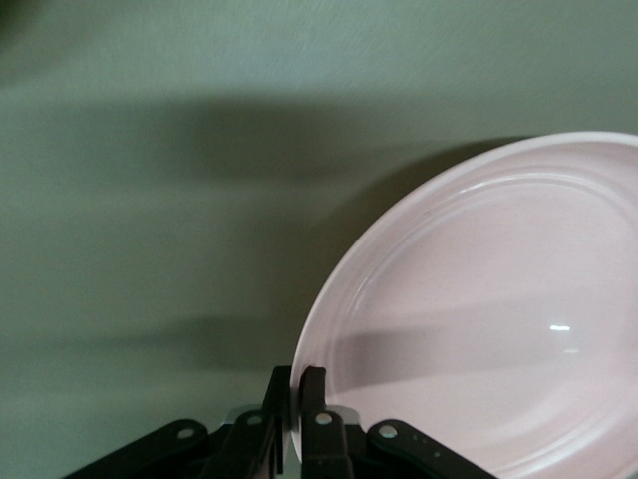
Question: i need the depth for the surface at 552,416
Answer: about 18.4 centimeters

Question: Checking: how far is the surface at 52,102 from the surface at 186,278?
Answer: about 7.8 centimeters

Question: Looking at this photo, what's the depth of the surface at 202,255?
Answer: about 15.5 centimeters

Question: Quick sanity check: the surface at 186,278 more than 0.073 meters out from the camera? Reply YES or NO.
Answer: YES

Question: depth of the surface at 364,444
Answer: about 11.2 centimeters

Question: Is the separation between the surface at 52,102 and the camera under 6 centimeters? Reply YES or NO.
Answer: NO

